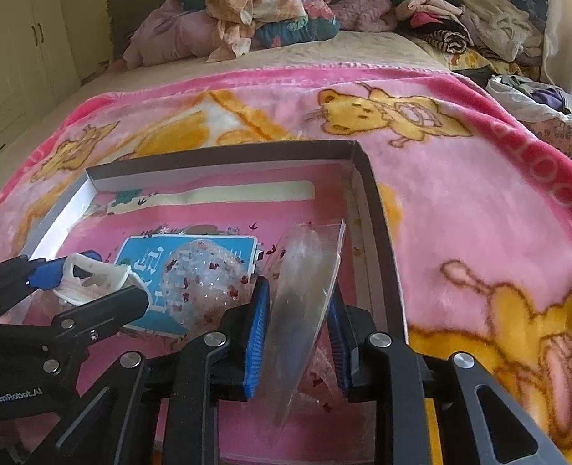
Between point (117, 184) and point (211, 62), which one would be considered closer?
point (117, 184)

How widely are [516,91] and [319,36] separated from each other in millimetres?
863

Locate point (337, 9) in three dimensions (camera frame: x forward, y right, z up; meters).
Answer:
(1.111, 0.260, 1.169)

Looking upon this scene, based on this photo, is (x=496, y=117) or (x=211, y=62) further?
(x=211, y=62)

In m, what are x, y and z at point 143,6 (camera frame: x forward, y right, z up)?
(1.341, -1.077, 1.623)

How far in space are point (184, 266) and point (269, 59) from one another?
805 mm

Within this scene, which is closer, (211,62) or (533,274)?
(533,274)

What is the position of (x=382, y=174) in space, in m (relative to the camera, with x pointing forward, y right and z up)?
(0.249, 0.091, 0.054)

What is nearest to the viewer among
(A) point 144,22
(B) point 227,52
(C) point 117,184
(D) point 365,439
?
(D) point 365,439

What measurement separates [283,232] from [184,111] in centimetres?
34.6

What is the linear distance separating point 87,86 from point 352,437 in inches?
76.87

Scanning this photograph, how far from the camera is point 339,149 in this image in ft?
0.753

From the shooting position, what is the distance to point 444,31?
0.924 m

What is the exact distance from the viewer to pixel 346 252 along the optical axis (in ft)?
0.624

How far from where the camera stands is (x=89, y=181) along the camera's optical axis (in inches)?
10.56

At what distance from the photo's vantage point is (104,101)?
1.936 feet

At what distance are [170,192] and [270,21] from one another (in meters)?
0.951

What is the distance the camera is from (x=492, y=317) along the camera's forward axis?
5.37 inches

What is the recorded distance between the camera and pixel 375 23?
3.628 ft

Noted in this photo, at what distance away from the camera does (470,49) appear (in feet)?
3.069

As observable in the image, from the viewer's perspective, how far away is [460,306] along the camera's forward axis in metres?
0.147

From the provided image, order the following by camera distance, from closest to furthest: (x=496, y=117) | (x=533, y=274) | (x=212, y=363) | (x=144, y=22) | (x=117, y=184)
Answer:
(x=212, y=363)
(x=533, y=274)
(x=117, y=184)
(x=496, y=117)
(x=144, y=22)

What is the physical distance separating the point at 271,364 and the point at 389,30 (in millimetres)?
1620
